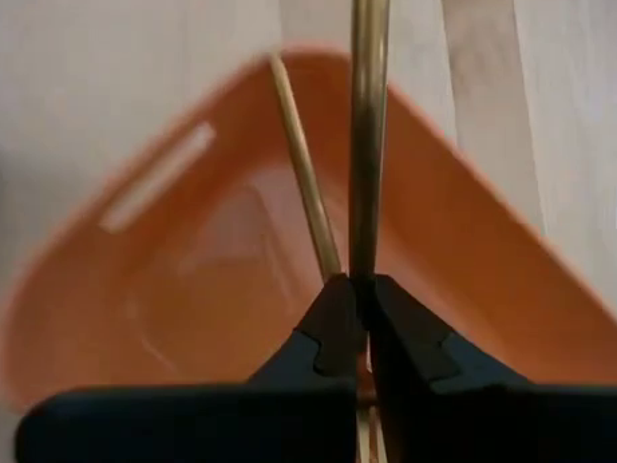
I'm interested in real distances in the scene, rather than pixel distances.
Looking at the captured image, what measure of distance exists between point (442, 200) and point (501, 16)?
0.150 m

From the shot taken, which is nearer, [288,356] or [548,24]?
[288,356]

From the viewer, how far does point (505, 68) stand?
24.7 cm

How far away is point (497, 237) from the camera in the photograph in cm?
16.5

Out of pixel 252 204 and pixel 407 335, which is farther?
pixel 252 204

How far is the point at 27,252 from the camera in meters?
0.194

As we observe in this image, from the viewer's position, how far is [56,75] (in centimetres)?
20.4

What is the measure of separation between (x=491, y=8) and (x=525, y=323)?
18.1 centimetres

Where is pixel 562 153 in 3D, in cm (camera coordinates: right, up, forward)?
(14.8, 4.6, 24.8)

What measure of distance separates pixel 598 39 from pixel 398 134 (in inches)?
7.65

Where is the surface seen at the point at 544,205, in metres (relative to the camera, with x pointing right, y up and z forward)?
(0.134, 0.015, 0.243)

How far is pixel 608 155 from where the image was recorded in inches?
9.99

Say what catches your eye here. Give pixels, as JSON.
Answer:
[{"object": "slim gold handle", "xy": [363, 122]}]

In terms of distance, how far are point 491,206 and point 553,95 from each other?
0.474ft

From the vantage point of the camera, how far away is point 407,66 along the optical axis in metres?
0.236

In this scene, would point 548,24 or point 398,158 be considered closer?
point 398,158

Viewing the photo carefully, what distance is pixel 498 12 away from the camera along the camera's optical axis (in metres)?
0.251

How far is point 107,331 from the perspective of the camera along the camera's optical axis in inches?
7.15
